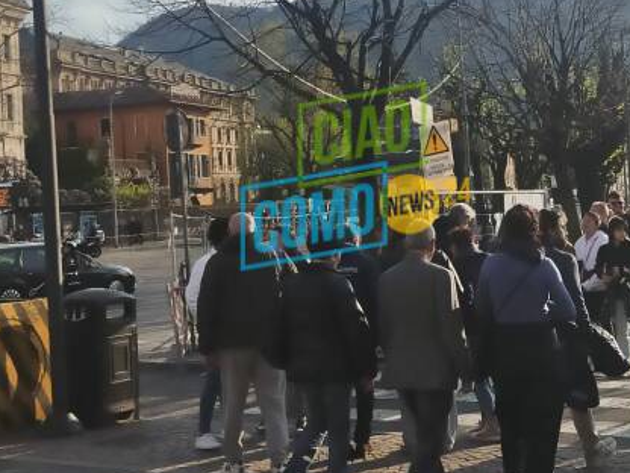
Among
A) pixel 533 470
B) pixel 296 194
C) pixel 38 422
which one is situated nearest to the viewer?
pixel 533 470

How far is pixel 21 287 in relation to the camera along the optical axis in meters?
25.8

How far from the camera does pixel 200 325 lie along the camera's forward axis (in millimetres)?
8040

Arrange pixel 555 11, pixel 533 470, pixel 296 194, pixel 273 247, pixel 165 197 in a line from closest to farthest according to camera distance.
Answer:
pixel 533 470, pixel 273 247, pixel 296 194, pixel 555 11, pixel 165 197

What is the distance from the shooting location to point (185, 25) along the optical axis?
18.0 metres

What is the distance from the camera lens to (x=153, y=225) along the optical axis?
64.8 metres

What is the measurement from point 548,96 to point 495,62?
3010mm

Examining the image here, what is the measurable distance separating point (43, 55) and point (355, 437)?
4000mm

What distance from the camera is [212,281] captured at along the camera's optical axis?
7.87 metres

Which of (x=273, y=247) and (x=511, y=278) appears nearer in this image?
(x=511, y=278)

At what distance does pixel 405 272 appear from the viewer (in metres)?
6.75

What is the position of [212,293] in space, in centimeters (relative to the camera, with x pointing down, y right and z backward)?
(37, -67, -786)

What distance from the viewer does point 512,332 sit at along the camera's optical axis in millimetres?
6528

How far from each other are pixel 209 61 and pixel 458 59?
1128 centimetres

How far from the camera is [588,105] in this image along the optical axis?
113ft

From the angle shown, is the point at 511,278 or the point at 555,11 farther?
the point at 555,11

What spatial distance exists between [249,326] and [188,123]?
23.6 ft

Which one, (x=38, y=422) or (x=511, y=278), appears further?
(x=38, y=422)

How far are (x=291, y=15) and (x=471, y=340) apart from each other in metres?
11.9

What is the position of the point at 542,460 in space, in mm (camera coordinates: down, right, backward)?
(1213, 1244, -6437)

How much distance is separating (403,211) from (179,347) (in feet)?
13.0

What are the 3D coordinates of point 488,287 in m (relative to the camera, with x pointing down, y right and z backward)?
(0.29, 0.99, -6.67)

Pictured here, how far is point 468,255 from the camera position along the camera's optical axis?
8.98m
